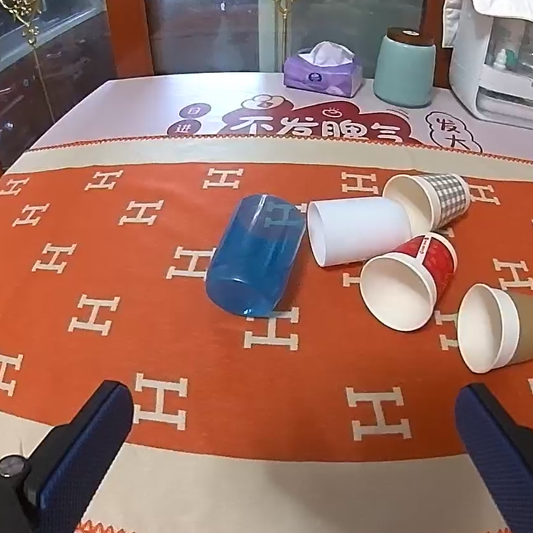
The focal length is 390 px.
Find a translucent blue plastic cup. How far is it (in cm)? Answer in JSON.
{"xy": [254, 256], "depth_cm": 33.6}
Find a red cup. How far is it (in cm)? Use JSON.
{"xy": [405, 282], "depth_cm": 32.5}
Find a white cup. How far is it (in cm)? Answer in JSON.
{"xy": [349, 231], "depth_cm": 36.6}
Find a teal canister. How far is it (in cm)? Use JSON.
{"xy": [405, 64], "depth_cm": 61.8}
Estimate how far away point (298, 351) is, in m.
0.333
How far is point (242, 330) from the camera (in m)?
0.346
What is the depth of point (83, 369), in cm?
30.8
